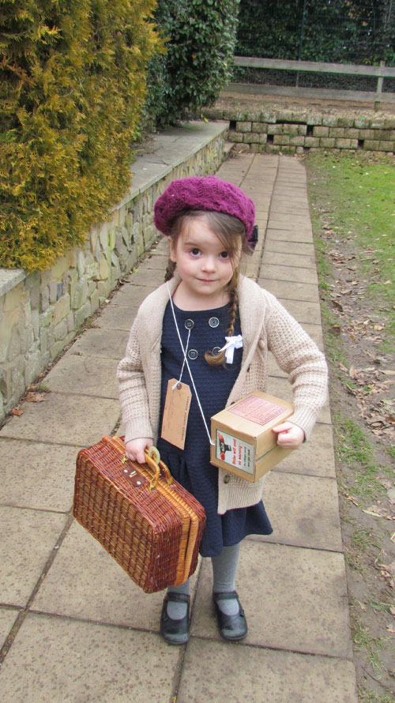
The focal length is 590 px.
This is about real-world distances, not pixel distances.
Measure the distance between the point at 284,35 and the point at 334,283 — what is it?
11.5m

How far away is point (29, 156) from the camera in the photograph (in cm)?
311

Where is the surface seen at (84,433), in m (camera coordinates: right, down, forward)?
(-0.59, 0.43, 3.04)

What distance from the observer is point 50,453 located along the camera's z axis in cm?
287

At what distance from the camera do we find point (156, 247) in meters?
6.23

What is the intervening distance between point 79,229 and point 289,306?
5.99 feet

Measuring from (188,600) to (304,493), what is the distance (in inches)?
35.5

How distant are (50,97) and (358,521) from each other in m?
2.65

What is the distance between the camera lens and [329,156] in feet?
37.3

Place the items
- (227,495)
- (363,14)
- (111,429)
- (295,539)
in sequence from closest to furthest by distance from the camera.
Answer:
(227,495) → (295,539) → (111,429) → (363,14)

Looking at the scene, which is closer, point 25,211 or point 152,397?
point 152,397

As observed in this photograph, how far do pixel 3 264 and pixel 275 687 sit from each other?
2.38 metres

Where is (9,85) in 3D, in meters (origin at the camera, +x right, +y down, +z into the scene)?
(-0.98, -1.39, 3.07)

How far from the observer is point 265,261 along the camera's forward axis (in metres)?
5.69

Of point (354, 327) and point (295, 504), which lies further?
point (354, 327)

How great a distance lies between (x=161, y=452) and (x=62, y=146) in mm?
2161

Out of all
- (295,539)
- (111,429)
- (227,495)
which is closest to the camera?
(227,495)

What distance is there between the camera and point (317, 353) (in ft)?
5.61

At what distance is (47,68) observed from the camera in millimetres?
3111

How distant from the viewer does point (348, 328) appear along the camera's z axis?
4578mm

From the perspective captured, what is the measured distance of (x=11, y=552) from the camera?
229 cm

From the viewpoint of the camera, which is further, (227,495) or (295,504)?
(295,504)

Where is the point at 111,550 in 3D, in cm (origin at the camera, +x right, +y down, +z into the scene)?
(-25, 57, 169)
